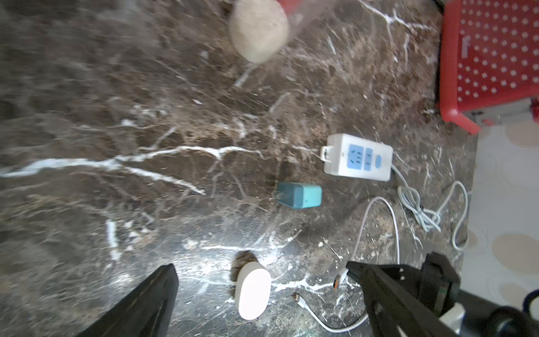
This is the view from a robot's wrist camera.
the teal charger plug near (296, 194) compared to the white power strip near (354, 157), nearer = teal charger plug
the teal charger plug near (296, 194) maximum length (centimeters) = 5.7
